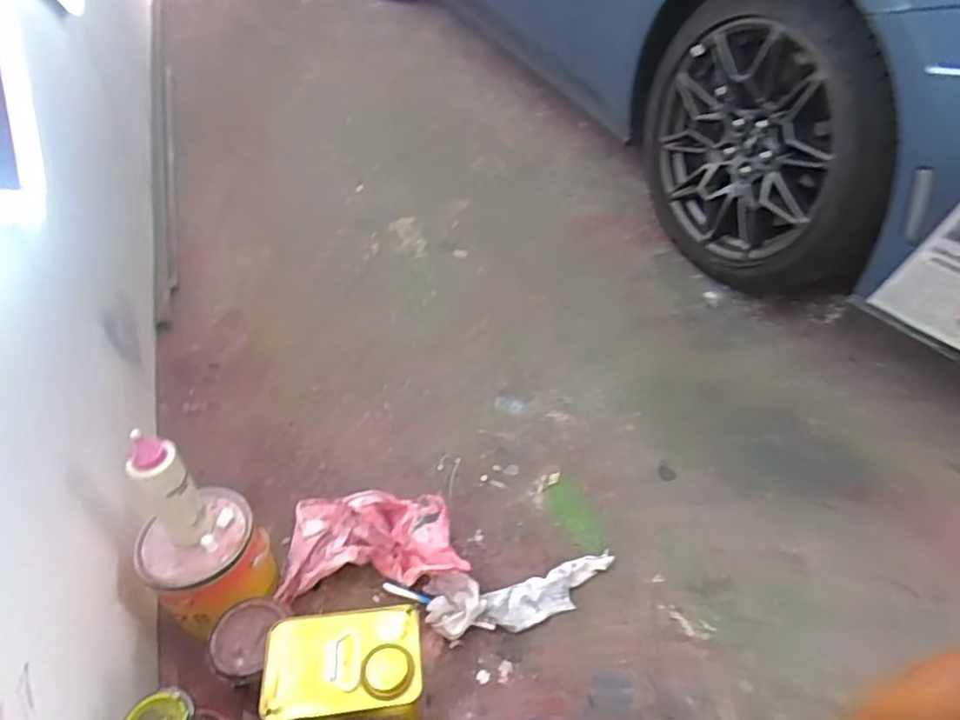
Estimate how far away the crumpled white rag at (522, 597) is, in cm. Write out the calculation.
Edges: (425, 587), (614, 561)
Physical span ≈ 30.0 cm
Span in the image = √((614 − 425)² + (587 − 561)²) = 191 px
Focal length ≈ 610 px
Depth = focal length × physical span ÷ span in the image = 610 × 30.0 ÷ 191 = 95.8 cm
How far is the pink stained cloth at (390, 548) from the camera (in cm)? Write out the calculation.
Edges: (275, 595), (471, 567)
Physical span ≈ 32.7 cm
Span in the image = √((471 − 275)² + (595 − 567)²) = 198 px
Depth = focal length × physical span ÷ span in the image = 610 × 32.7 ÷ 198 = 100.7 cm
